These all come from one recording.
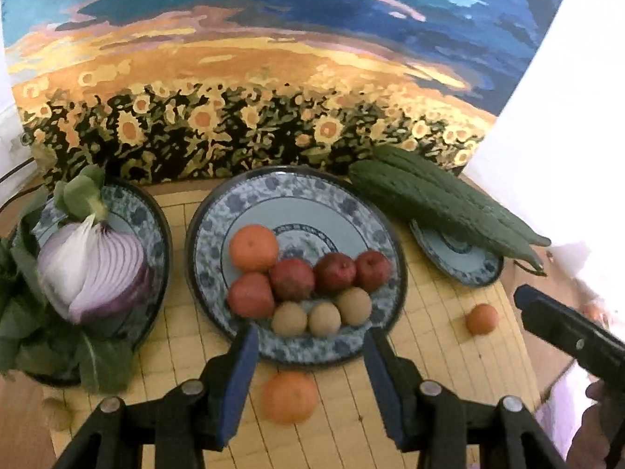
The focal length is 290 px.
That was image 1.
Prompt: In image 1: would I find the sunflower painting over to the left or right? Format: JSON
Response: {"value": "left"}

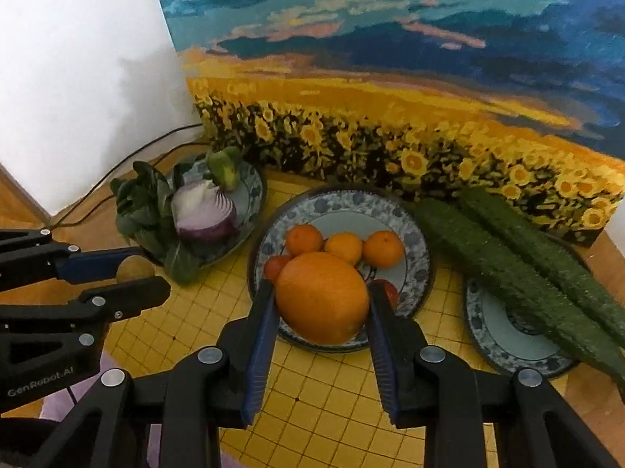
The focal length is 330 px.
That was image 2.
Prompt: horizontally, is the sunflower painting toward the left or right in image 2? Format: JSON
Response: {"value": "right"}

